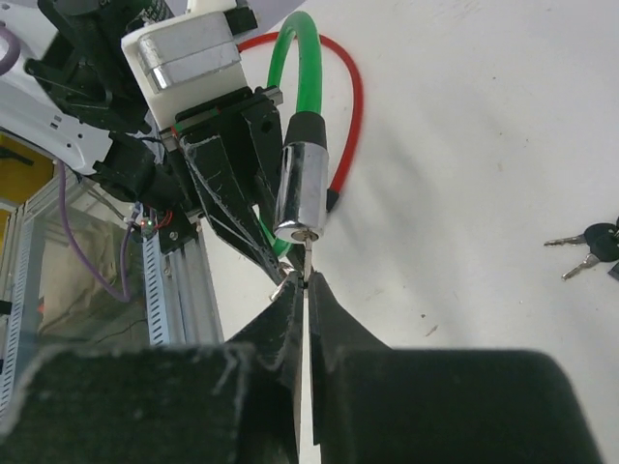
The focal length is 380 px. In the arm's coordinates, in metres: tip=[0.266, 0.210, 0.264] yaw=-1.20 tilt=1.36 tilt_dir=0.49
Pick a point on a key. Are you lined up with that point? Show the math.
Key: at (598, 229)
Spot straight below the gripper: (434, 357)
Gap right in the picture: about 0.151 m
Gap up in the picture: about 0.095 m
Picture right, in the arm's axes = (cos(yaw), sin(yaw)) = (cos(-1.20), sin(-1.20)) = (0.362, -0.932)
Picture up, in the arm's axes = (-sin(yaw), cos(yaw)) = (0.932, 0.362)
Move = gap right * picture right + gap up * picture up = 0.151 * (0.362, -0.932) + 0.095 * (0.932, 0.362) = (0.143, -0.106) m
Goal = tip + move = (0.266, 0.210) + (0.143, -0.106) = (0.409, 0.104) m
Length of the move = sqrt(0.143^2 + (-0.106)^2) = 0.178 m
Lined up (within 0.02 m)? 0.178 >= 0.02, so no
